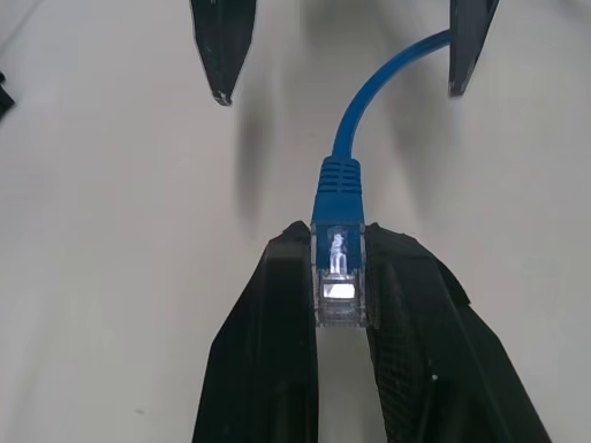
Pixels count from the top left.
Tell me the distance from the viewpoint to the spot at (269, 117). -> 21.8 cm
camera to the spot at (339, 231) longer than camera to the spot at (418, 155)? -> no
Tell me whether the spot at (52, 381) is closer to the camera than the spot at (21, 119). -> yes
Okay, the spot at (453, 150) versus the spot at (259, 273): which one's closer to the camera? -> the spot at (259, 273)
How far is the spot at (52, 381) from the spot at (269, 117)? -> 14.2 cm
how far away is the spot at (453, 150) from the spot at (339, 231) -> 11.2 cm
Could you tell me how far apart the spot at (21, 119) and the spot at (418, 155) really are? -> 24.0 cm
